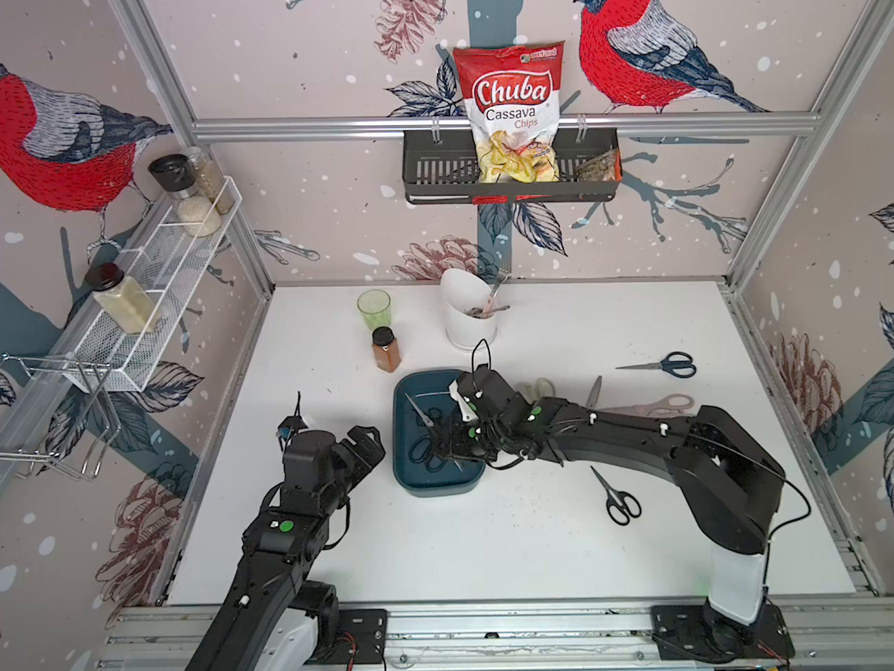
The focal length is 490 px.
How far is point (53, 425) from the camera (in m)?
0.675
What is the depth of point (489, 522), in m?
0.861
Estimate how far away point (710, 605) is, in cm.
64.8
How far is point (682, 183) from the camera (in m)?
1.097
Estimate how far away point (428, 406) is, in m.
1.001
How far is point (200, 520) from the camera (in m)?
0.870
